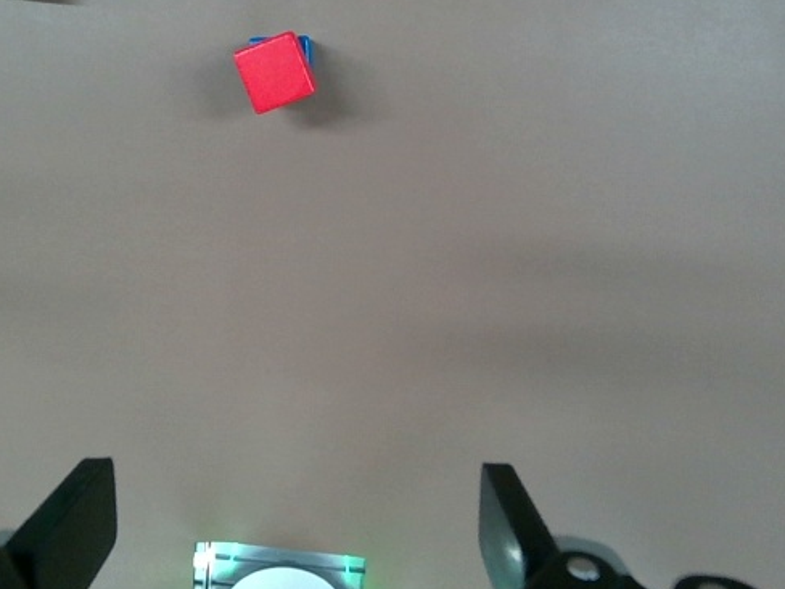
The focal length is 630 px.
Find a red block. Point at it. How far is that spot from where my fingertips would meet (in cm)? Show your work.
Where the fingertips would meet: at (304, 478), depth ≈ 16.4 cm
Red block: at (274, 74), depth ≈ 47.4 cm
Forward = object depth - fingertip depth = 47.4 - 16.4 = 31.0 cm
Right of the fingertips ≈ -4.3 cm
Down from the fingertips ≈ -19.5 cm
Total distance = √(forward² + right² + down²) = √(31.0² + (-4.3)² + (-19.5)²) = 36.9 cm
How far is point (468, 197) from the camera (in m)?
0.60
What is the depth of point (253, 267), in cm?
62.1
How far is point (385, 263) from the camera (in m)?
0.62
